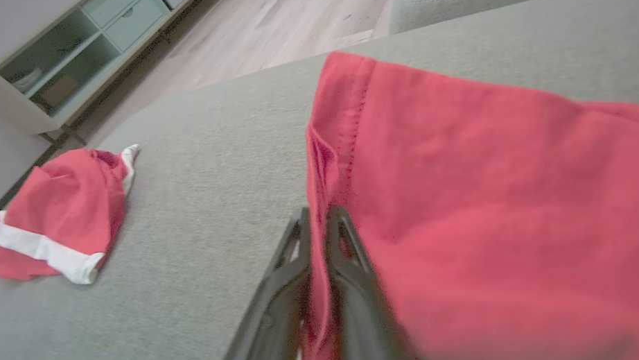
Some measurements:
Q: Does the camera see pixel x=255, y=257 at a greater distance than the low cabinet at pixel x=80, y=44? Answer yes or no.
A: no
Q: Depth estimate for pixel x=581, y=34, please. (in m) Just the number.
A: 0.21
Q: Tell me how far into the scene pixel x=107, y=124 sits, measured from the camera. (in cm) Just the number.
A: 181
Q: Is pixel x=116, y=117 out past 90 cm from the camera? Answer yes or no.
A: yes
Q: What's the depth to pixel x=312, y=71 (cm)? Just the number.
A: 33
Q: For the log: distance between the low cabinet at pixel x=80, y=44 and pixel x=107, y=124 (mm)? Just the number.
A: 445
